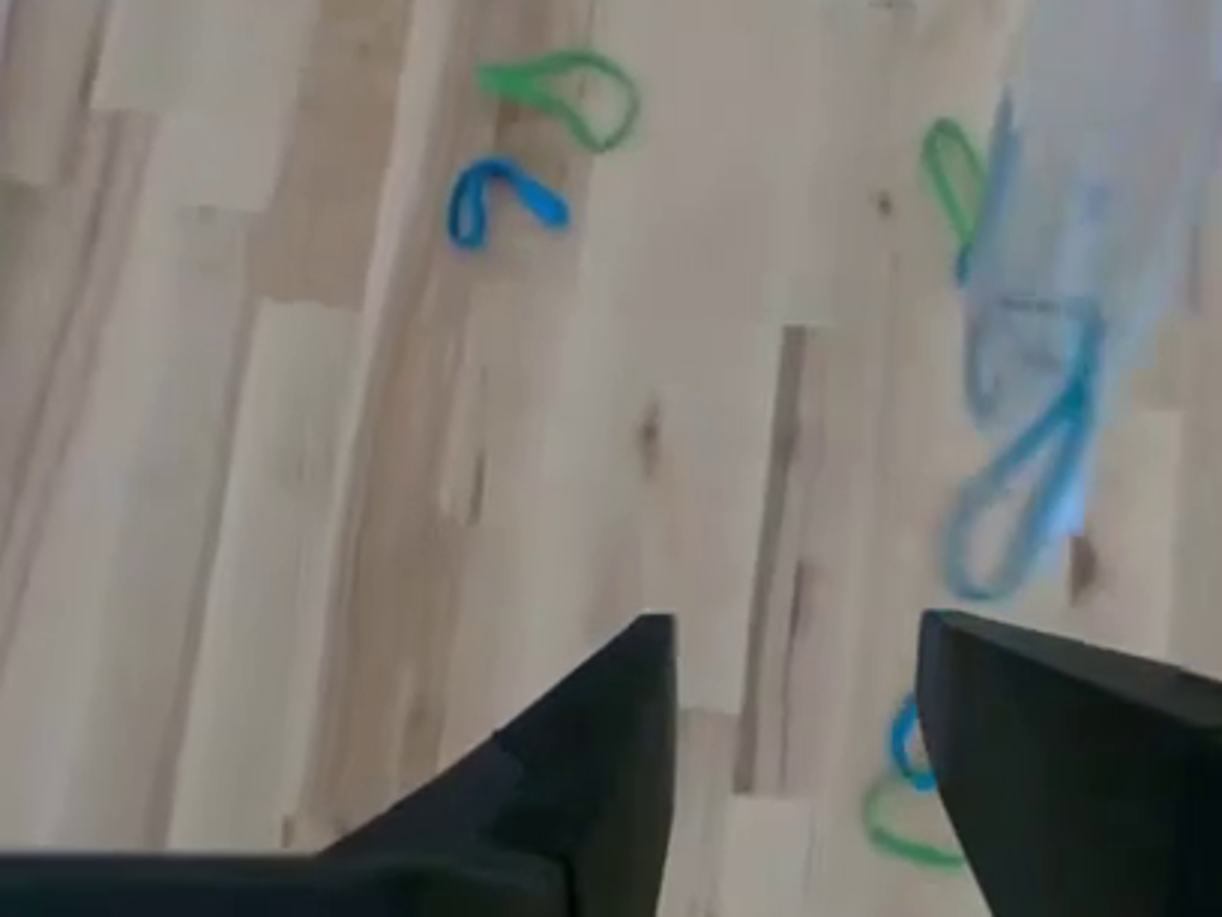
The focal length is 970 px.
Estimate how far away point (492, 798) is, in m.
0.066
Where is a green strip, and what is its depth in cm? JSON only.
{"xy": [510, 82], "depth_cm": 42.2}
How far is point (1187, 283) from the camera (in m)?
0.422
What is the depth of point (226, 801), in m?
0.384
